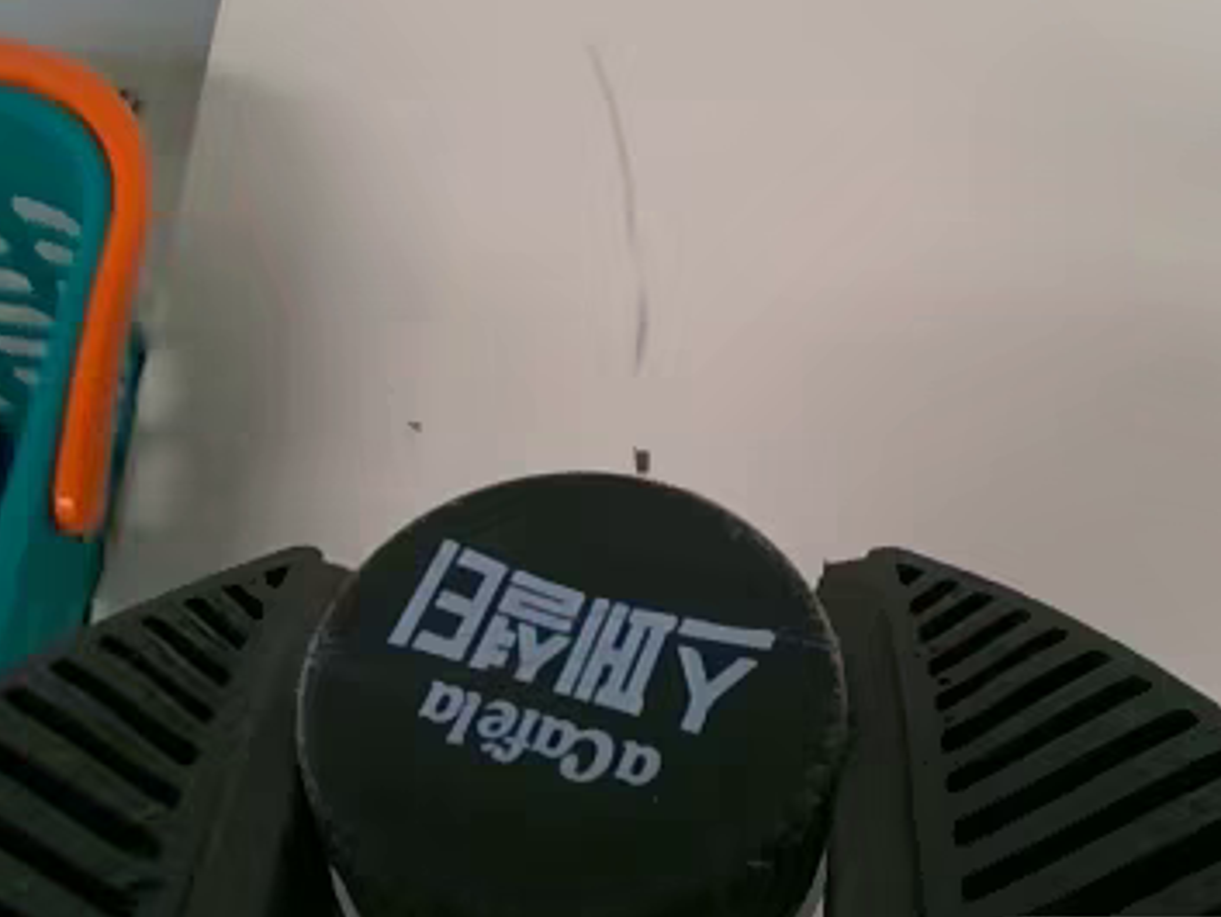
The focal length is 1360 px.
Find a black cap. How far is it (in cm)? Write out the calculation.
Pixel: (572, 704)
Endpoints: (302, 754), (838, 754)
Span in pixels = 838 − 302 = 536 px
True span ≈ 3.7 cm
Depth = focal length × true span ÷ span in pixels = 1360 × 3.7 ÷ 536 = 9.4 cm
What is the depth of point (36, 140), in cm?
32.8
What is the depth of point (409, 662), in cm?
9.7
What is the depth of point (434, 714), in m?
0.10
